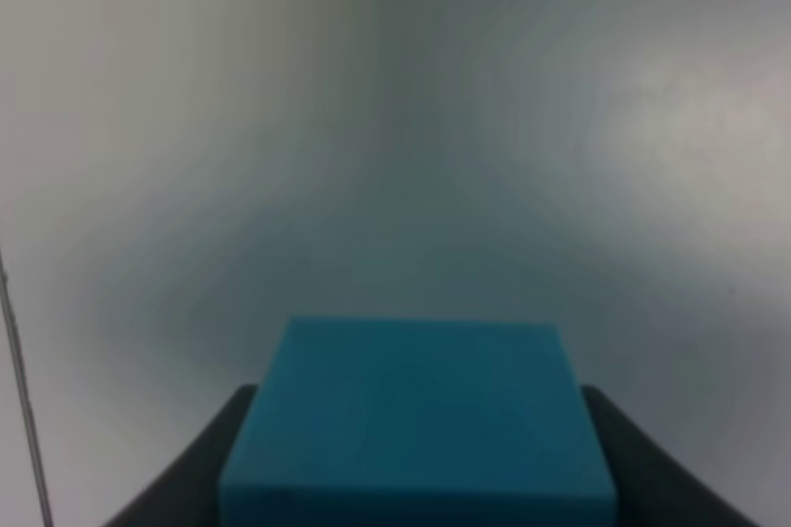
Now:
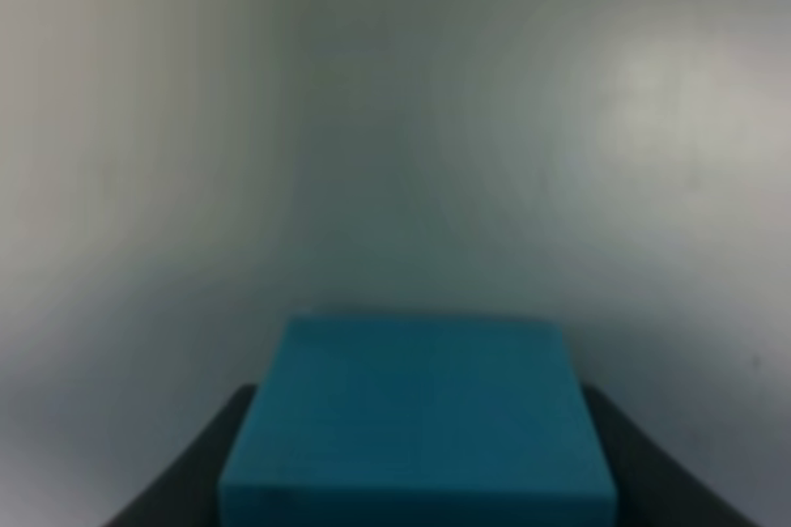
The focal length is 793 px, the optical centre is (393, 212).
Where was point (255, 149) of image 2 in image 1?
[371, 117]
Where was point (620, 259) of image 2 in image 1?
[637, 205]
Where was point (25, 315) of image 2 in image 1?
[190, 238]
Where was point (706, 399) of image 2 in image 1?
[700, 315]
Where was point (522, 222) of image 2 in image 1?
[565, 176]
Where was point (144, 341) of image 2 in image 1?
[277, 260]
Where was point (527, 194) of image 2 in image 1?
[570, 154]
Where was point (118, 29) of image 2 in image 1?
[279, 27]
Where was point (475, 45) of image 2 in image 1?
[536, 44]
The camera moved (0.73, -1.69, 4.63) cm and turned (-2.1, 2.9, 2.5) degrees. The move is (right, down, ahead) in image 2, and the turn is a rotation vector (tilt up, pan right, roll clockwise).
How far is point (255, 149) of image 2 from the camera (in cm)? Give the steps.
Same point in image 1: (371, 117)
Lens distortion: small
Corrected for the turn = (371, 117) rotated by (2.1, -2.9, -2.5) degrees = (326, 89)
Shift in x = 326 - 255 = 71 px
Pixels from centre = 326 - 393 = -67 px
Depth = (focal length * move right - pixels from centre * move ahead) / shift = (793 * 0.73 - (-67) * 4.63) / 71 = (578.89 - (-310.21)) / 71 = 889.1 / 71 = 12.5 cm
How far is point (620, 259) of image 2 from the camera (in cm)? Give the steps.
Same point in image 1: (637, 205)
Lens distortion: small
Corrected for the turn = (637, 205) rotated by (2.1, -2.9, -2.5) degrees = (593, 167)
Shift in y = 167 - 259 = -92 px
Pixels from centre = 167 - 212 = -45 px
Depth = (focal length * move down - pixels from centre * move ahead) / shift = (793 * (-1.69) - (-45) * 4.63) / (-92) = (-1340.17 - (-208.35)) / (-92) = -1131.82 / (-92) = 12.3 cm
